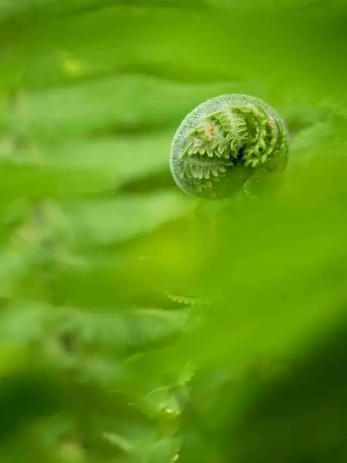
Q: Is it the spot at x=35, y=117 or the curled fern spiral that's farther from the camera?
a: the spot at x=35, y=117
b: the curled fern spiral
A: a: the spot at x=35, y=117
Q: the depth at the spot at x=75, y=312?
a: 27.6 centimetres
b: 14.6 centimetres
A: a: 27.6 centimetres
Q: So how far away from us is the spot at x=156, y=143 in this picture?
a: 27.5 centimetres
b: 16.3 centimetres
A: a: 27.5 centimetres
